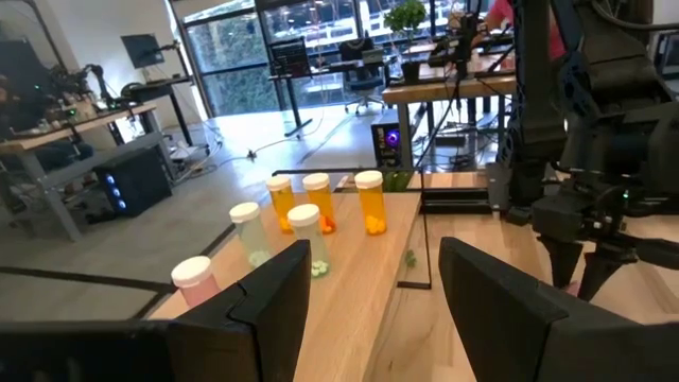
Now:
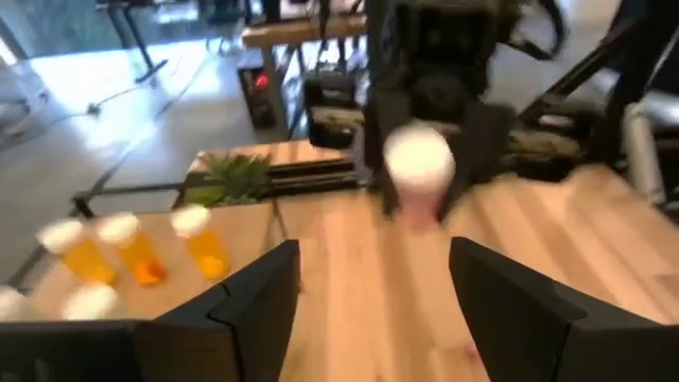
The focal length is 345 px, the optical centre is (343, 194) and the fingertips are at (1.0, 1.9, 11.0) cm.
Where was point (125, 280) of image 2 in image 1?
[305, 229]
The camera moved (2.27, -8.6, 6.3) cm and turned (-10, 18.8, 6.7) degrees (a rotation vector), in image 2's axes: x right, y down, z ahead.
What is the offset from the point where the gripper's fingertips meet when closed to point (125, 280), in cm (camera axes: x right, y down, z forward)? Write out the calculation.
Same point in image 1: (305, 229)
Lens distortion: small
Corrected for the turn = (305, 229) rotated by (10, -18.8, -6.7) degrees = (183, 180)
Parallax in y = 180 − 280 = -100 px
Pixels from centre = 180 − 194 = -14 px
Depth = (focal length × move down − pixels from centre × move ahead) / parallax = (345 × (-8.6) − (-14) × 6.3) / (-100) = (-2967 − (-88.2)) / (-100) = -2878.8 / (-100) = 28.8 cm
Right of the camera ≈ -18.4 cm
Down from the camera ≈ 7.3 cm
From the fingertips = (right, down, depth) − fingertips = (-18.4, 7.3, 28.8) − (1.0, 1.9, 11.0) = (-19.4, 5.4, 17.8) cm
Between the fingers? no
